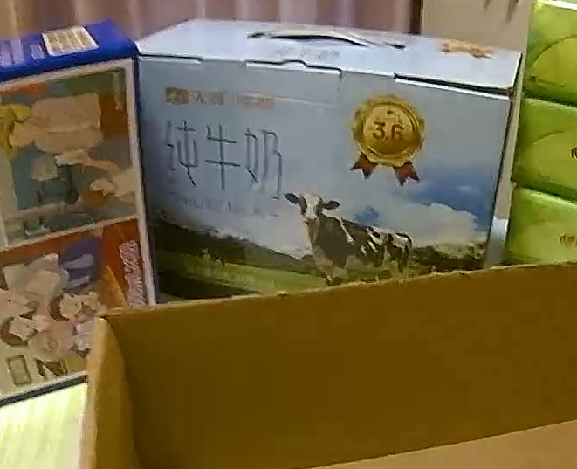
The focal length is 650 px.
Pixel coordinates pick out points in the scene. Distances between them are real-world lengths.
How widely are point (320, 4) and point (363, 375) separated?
110.0cm

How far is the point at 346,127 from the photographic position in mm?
406

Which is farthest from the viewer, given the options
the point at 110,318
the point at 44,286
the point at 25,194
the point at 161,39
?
the point at 161,39

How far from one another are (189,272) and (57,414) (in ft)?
0.506

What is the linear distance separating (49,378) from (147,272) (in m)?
0.104

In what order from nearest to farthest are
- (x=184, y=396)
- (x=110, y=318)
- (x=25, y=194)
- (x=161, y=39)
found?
1. (x=110, y=318)
2. (x=184, y=396)
3. (x=25, y=194)
4. (x=161, y=39)

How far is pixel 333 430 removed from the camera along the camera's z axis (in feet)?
1.160

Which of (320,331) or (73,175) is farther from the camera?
(73,175)

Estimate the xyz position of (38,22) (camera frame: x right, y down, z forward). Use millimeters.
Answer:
(-503, -432, 1190)

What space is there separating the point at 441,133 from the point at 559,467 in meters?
0.220

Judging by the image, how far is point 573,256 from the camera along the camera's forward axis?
0.513m

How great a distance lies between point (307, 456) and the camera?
362 millimetres

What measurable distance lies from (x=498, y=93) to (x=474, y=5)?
2.496 ft

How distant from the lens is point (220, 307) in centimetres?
29.9

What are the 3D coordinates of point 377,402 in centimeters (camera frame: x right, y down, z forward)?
(4.8, 9.2, 34.8)

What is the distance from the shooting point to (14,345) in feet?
1.325

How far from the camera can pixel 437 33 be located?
122.2 cm

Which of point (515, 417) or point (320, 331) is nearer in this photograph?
point (320, 331)

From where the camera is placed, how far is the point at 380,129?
0.398m

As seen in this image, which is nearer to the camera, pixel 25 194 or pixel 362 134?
pixel 25 194

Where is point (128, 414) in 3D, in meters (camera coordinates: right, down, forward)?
(-0.078, 0.083, 0.299)

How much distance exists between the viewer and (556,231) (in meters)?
0.514

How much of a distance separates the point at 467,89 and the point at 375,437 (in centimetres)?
21.2
